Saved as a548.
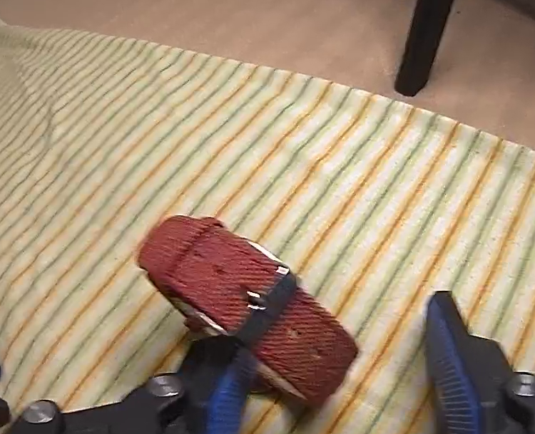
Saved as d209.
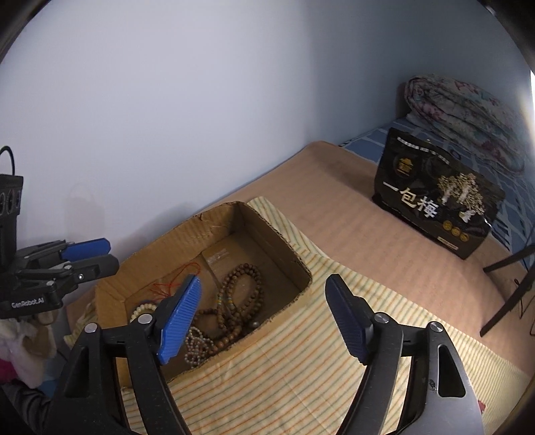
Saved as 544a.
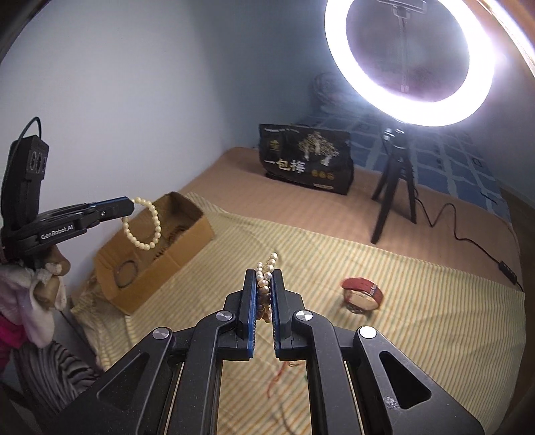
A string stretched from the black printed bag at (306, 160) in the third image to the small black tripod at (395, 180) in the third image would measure 22 centimetres.
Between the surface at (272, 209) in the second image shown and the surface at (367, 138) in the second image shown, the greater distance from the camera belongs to the surface at (367, 138) in the second image shown.
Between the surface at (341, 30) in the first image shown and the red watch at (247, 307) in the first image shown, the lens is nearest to the red watch at (247, 307) in the first image shown.
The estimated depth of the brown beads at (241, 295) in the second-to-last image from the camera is 25 centimetres.
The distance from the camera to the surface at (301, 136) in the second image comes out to 47 centimetres.
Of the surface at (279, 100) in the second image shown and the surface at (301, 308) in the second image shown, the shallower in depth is the surface at (301, 308) in the second image shown.
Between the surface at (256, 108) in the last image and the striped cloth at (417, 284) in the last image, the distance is 78 centimetres.
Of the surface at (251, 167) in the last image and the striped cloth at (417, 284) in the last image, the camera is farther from the surface at (251, 167) in the last image.
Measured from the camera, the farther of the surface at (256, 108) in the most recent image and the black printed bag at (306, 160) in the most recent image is the surface at (256, 108) in the most recent image.
